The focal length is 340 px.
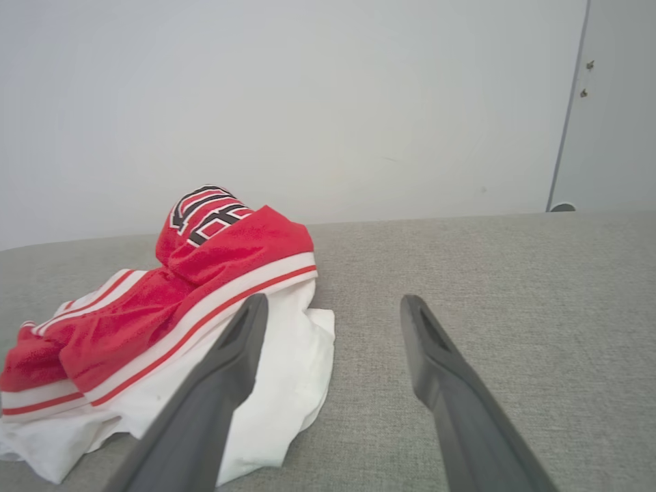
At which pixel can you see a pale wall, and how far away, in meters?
(303, 102), 0.503 meters

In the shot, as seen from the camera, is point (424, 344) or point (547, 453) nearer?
point (424, 344)

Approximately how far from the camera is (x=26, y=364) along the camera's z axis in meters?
0.177

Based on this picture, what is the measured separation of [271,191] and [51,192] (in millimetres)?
439

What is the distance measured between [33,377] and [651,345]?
353 mm

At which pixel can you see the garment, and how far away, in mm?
(167, 321), 208 mm

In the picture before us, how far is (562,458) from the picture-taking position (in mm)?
151

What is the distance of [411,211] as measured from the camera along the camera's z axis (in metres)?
0.566

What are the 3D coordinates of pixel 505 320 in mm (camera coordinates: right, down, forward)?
(118, 50, 224)

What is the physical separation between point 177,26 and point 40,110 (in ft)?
0.973

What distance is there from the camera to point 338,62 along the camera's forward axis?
18.53 inches

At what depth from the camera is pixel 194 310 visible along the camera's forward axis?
0.206 meters

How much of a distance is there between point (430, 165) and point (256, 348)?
0.495 m

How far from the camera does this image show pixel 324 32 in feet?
1.488

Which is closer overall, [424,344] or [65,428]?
[424,344]

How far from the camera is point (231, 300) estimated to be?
207 mm

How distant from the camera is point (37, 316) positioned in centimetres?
31.4

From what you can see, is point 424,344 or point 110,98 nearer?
point 424,344

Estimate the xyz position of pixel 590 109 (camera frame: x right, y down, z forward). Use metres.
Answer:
(0.392, -0.204, 0.492)
